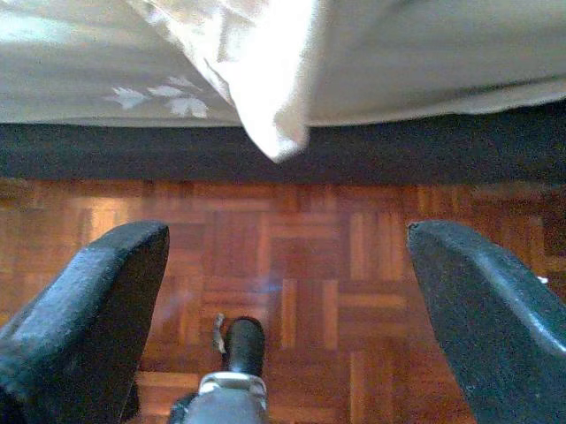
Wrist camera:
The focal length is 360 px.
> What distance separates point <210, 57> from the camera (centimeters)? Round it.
22 centimeters
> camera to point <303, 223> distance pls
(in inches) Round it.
27 inches
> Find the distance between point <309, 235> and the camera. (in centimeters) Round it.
69 centimeters
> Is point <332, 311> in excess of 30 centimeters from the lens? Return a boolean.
True
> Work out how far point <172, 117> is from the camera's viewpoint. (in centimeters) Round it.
42 centimeters
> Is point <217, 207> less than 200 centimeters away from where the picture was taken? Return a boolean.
True
